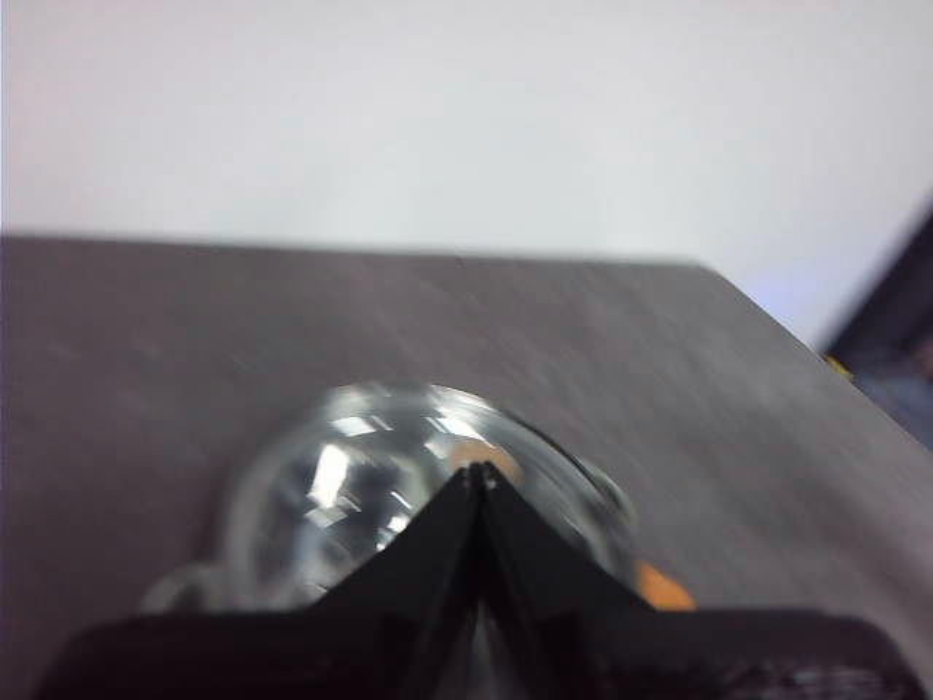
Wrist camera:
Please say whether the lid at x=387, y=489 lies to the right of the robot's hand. no
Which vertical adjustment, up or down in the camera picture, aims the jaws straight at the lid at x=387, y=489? down
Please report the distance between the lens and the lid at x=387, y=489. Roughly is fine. 44 cm
